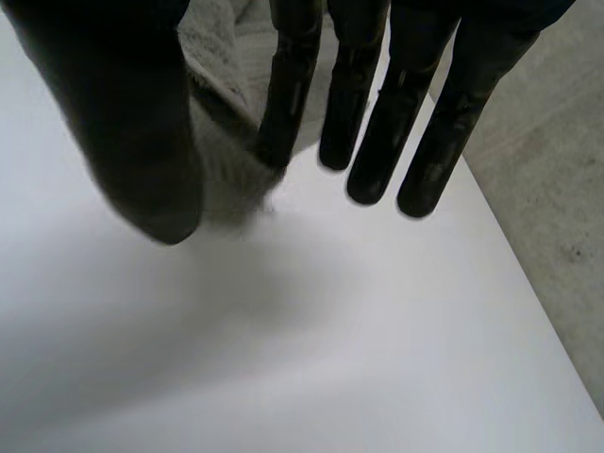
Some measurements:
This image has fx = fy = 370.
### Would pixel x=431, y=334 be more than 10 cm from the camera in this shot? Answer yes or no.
yes

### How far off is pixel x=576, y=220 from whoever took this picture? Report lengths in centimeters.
54.4 cm

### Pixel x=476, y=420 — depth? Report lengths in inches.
13.0 in

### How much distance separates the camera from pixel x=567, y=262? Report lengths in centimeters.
54.9 cm

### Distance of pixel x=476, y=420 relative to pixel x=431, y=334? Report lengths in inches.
3.3 in

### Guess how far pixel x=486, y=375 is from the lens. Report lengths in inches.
14.5 in

